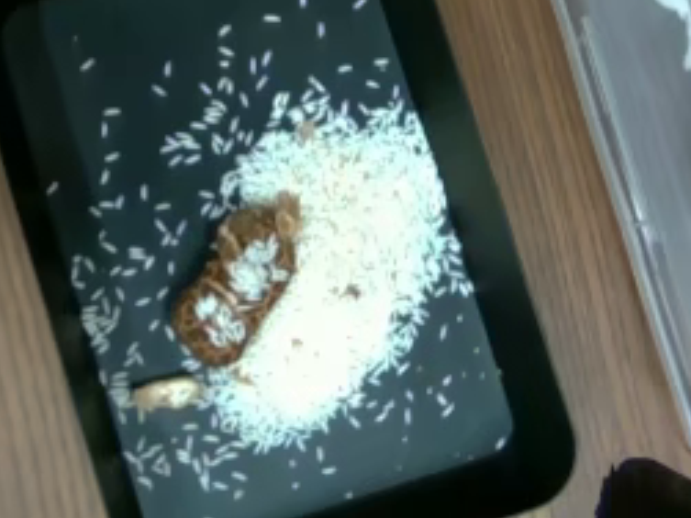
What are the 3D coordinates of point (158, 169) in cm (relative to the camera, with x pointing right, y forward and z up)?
(-8.2, 38.2, 3.9)

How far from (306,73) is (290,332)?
0.113 m

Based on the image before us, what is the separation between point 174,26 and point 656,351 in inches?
10.14

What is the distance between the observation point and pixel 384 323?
0.402m

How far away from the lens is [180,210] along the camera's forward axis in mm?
385

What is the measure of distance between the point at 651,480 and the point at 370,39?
0.326m

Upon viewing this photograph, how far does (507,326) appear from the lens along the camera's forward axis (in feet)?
1.343

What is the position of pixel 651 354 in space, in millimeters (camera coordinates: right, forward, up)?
(132, 432, -40)

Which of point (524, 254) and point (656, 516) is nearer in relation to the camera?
point (656, 516)

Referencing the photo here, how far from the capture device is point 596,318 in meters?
0.427

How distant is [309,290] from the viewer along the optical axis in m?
0.389

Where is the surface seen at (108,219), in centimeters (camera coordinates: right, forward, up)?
(-10.3, 37.9, 1.7)

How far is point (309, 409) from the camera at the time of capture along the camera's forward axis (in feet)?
1.304

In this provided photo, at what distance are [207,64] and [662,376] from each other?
24.4 centimetres

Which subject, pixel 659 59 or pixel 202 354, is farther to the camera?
pixel 659 59

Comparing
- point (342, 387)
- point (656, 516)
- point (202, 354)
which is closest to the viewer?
point (656, 516)

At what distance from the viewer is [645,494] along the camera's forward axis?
0.097 m

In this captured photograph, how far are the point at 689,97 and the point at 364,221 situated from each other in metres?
0.155

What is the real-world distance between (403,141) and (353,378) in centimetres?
10.6

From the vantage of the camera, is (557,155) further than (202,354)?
Yes

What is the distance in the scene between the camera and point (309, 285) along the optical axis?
0.389m

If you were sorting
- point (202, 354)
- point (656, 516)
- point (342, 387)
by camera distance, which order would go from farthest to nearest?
1. point (342, 387)
2. point (202, 354)
3. point (656, 516)

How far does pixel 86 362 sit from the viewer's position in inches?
14.92
